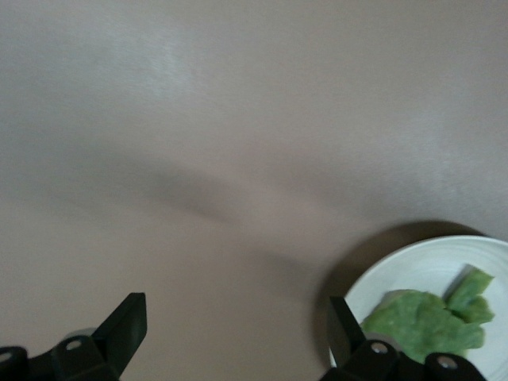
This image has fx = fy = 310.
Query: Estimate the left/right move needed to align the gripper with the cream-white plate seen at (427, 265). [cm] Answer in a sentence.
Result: Taken left-right from the claw, the cream-white plate is located 15.6 centimetres right.
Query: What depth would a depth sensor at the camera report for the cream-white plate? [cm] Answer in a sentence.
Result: The camera is separated from the cream-white plate by 26.1 centimetres.
